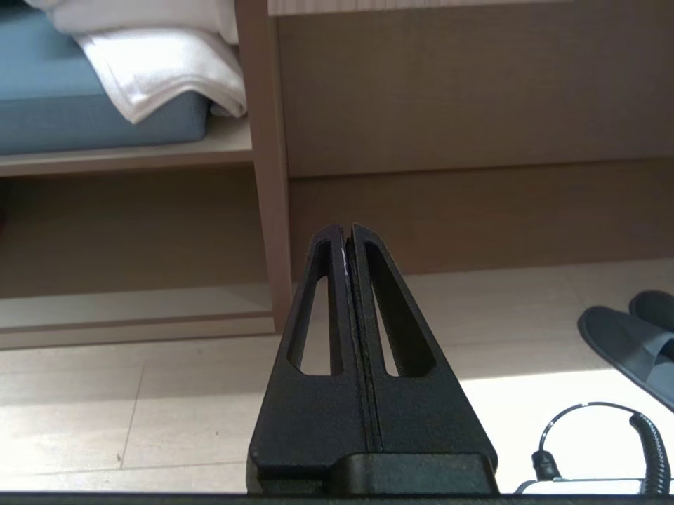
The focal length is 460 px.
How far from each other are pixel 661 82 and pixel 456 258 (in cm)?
70.2

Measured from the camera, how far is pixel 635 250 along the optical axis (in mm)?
1100

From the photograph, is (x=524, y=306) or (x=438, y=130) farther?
(x=438, y=130)

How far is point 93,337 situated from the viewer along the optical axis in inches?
34.08

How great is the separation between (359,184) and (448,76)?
34.5 cm

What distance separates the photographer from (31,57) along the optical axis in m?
0.615

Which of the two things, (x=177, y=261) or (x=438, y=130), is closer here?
(x=177, y=261)

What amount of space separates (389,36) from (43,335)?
968 mm

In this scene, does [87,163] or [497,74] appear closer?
[87,163]

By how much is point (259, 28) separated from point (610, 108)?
3.531 feet

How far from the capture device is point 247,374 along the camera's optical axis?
0.853 metres

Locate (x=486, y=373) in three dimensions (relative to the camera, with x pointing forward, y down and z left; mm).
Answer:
(866, 225, -278)

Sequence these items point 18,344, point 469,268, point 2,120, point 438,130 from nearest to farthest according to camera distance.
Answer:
point 2,120, point 18,344, point 469,268, point 438,130

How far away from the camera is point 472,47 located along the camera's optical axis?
3.565 ft

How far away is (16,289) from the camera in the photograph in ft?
2.914

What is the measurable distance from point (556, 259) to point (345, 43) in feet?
2.262

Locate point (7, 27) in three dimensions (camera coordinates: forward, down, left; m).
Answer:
(0.692, -0.360, 0.524)

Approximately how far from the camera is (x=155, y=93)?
568 millimetres

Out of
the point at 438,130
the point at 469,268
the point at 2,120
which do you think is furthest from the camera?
the point at 438,130

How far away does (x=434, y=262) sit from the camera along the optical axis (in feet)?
3.504

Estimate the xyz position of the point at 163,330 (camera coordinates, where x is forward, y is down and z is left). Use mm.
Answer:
(870, 152, 339)

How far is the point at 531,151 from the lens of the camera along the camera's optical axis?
130.0 cm

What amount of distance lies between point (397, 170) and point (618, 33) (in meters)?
0.591
